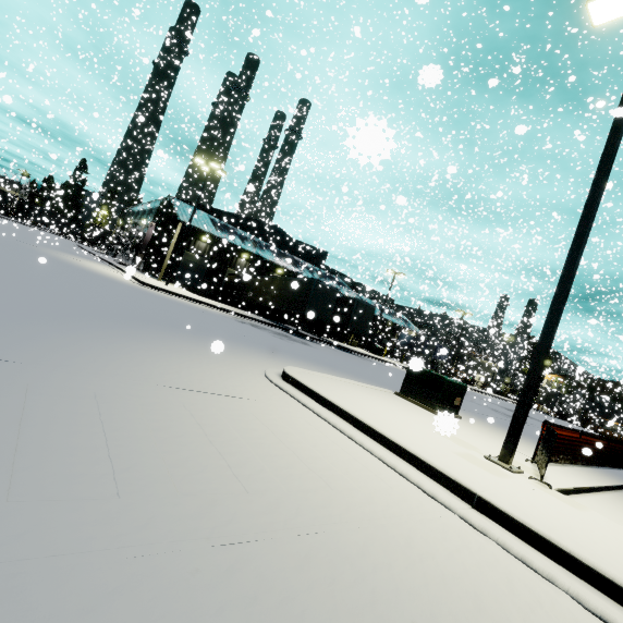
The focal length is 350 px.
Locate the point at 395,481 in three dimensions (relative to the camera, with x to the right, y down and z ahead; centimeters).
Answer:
(108, 219, 459)

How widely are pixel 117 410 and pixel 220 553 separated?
2.08 metres

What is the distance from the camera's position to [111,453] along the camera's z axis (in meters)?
2.83

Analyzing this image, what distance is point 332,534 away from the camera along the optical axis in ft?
9.54

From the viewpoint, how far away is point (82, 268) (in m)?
18.1

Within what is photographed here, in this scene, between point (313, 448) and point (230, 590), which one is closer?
point (230, 590)

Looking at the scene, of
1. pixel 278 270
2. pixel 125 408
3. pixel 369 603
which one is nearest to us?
pixel 369 603

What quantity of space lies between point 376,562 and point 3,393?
353 cm

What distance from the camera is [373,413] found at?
7.01m

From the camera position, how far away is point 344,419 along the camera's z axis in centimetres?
638

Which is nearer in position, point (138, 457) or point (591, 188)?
point (138, 457)

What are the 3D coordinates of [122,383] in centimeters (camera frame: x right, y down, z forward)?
(-242, 92, 438)

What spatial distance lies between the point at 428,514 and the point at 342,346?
91.1ft

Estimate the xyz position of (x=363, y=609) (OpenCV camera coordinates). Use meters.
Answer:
(0.32, 1.87, 2.24)

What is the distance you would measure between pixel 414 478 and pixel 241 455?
2479 mm

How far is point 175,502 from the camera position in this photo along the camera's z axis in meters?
2.53

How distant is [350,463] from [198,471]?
2238 millimetres

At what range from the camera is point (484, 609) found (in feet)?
8.85

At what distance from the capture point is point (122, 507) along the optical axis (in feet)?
7.50

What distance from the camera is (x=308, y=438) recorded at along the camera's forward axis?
4.98 metres

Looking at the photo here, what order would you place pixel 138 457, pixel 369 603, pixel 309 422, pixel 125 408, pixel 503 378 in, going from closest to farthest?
pixel 369 603 → pixel 138 457 → pixel 125 408 → pixel 309 422 → pixel 503 378

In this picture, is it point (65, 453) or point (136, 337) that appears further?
point (136, 337)

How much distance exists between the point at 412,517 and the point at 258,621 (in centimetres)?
236
